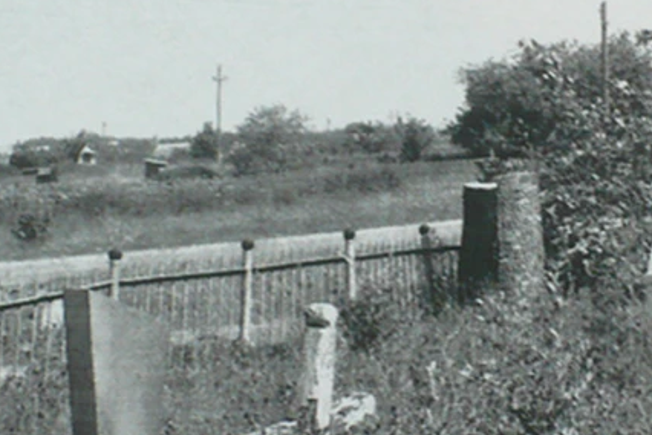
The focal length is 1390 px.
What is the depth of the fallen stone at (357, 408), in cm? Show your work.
Endpoints: (331, 417), (376, 402)
True span ~ 27.1 cm
Apparent span = sqrt((376 - 331)**2 + (417 - 402)**2) = 47 px
Depth = focal length * true span / apparent span = 1390 * 27.1 / 47 = 801.5 cm
